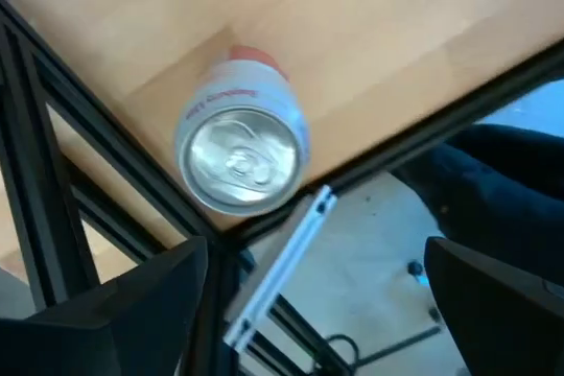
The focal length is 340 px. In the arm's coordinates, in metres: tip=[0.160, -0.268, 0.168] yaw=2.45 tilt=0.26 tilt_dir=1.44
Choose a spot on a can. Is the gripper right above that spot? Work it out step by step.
Can: at (242, 131)
Going straight down, the gripper lands at: (284, 160)
Offset right in the picture ~ -0.018 m
Offset up in the picture ~ 0.016 m
Picture right, in the arm's axes = (cos(yaw), sin(yaw)) = (cos(2.45), sin(2.45)) = (-0.770, 0.638)
Picture up, in the arm's axes = (-sin(yaw), cos(yaw)) = (-0.638, -0.770)
Move = offset right * picture right + offset up * picture up = -0.018 * (-0.770, 0.638) + 0.016 * (-0.638, -0.770) = (0.004, -0.024) m
Target = tip + move = (0.160, -0.268) + (0.004, -0.024) = (0.164, -0.292) m
Length of the move = sqrt(0.004**2 + (-0.024)**2) = 0.024 m
Lined up (within 0.02 m)? 0.024 >= 0.02, so no
